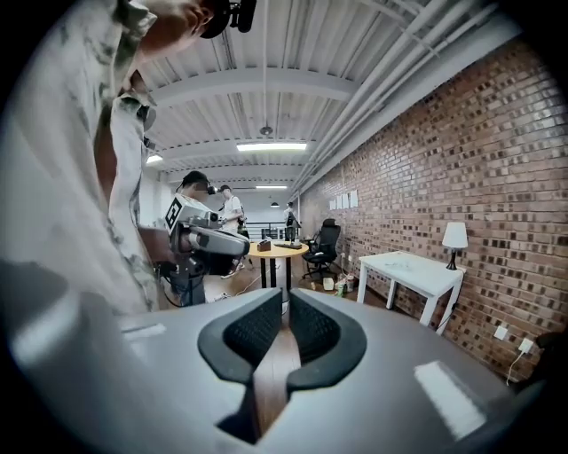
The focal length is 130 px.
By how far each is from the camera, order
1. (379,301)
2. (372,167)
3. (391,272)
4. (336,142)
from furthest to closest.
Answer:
(336,142) → (372,167) → (379,301) → (391,272)

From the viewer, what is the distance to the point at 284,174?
14.453ft

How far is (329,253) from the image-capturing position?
2351mm

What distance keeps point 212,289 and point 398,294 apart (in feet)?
8.92

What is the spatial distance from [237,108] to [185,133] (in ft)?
4.39

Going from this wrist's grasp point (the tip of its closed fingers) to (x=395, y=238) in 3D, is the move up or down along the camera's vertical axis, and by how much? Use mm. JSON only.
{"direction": "down", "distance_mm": 135}

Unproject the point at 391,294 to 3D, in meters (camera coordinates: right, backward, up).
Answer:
(1.273, -1.247, -0.876)

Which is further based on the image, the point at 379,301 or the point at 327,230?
the point at 327,230

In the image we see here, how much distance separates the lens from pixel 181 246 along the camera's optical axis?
18.1cm

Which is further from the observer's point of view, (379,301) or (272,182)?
(272,182)

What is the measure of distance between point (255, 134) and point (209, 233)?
307.1 centimetres

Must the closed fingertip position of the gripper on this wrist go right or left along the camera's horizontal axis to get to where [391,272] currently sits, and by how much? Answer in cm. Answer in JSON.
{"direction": "right", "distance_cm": 78.0}

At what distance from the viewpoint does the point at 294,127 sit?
2.31 meters

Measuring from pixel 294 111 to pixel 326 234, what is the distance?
2324mm

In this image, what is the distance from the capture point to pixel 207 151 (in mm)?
2627

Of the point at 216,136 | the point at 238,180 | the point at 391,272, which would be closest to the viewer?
the point at 391,272

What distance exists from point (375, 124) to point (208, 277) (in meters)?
3.94

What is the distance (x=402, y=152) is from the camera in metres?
1.12

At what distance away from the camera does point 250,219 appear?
495.5cm

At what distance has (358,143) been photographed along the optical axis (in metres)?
1.88

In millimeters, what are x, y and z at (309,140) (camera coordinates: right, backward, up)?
(528, -2786, 1903)

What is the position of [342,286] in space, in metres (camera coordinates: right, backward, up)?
(0.816, -1.762, -0.945)

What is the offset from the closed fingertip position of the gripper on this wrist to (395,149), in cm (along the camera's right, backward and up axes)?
(130.8, -110.5, 92.9)

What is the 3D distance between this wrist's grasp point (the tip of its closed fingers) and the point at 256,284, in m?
2.43

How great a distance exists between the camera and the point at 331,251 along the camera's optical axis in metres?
2.35

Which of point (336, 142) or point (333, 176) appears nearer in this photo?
point (336, 142)

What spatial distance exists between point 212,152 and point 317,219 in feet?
11.45
